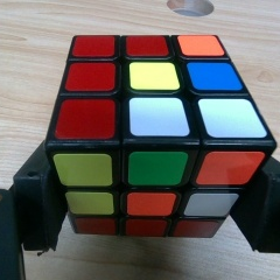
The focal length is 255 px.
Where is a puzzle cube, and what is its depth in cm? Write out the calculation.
Pixel: (152, 133)
Edges: (47, 136), (272, 136)
Size in the image = 272 − 47 = 225 px
True size ≈ 5.2 cm
Depth = focal length × true size ÷ size in the image = 255 × 5.2 ÷ 225 = 5.9 cm
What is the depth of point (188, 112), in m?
0.064
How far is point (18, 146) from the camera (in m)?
0.152
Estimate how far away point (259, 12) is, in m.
0.262
